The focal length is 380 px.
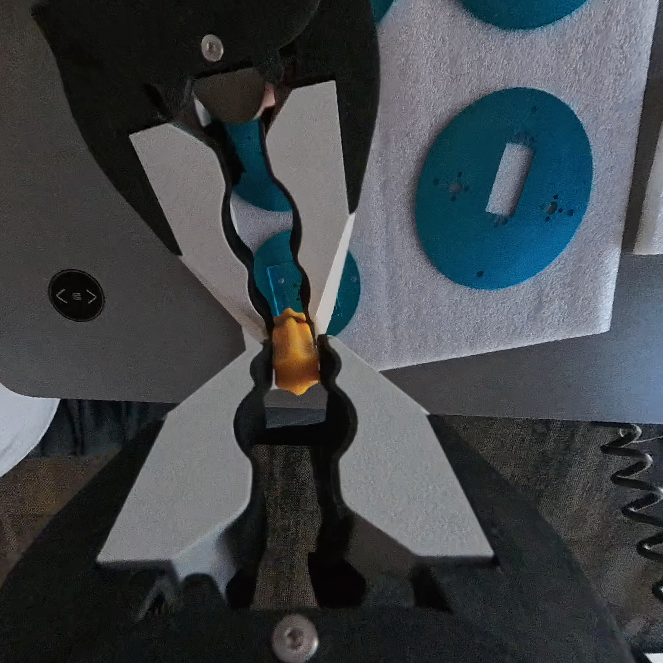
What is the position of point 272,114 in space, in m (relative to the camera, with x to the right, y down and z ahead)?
(-0.020, -0.068, 0.128)

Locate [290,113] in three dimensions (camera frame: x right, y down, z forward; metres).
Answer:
(-0.014, -0.068, 0.128)

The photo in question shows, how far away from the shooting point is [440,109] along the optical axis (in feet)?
0.846

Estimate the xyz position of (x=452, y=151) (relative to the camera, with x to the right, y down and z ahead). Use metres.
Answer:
(0.074, -0.111, 0.263)

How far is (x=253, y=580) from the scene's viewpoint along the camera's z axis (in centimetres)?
81.4

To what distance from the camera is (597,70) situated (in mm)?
269

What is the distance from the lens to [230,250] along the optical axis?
0.482ft

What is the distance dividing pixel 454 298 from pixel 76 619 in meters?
0.279

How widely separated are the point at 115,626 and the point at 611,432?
5.008ft

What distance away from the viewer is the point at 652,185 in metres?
0.292

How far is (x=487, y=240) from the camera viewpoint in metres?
0.282

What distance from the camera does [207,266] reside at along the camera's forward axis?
148 mm

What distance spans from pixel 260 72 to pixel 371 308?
178 millimetres

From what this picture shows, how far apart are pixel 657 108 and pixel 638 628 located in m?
2.121

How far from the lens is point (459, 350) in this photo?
0.300 m

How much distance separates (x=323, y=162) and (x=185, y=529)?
0.120m

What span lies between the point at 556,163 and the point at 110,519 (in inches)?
12.46

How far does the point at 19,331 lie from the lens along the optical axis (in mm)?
244
